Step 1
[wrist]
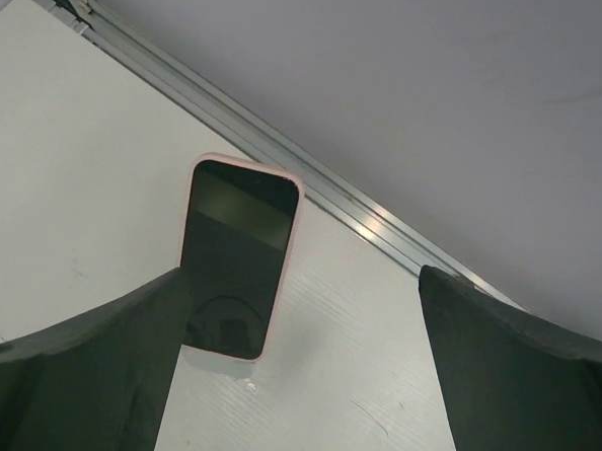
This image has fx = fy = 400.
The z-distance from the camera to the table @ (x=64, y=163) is 41 centimeters.
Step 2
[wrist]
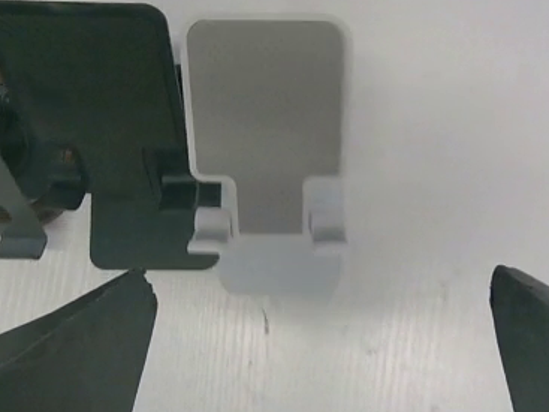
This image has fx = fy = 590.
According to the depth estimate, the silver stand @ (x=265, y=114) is 23 centimeters from the camera.
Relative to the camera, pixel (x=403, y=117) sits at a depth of 33 centimeters.
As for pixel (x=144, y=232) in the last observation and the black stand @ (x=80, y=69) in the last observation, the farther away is pixel (x=144, y=232) in the last observation.
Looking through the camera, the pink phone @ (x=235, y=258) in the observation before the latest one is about 27 centimeters away.
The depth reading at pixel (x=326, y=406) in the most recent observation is 32 centimeters.
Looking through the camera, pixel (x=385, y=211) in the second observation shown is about 33 centimeters away.
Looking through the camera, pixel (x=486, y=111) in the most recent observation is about 33 centimeters away.
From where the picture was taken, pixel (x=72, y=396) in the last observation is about 11 centimeters away.
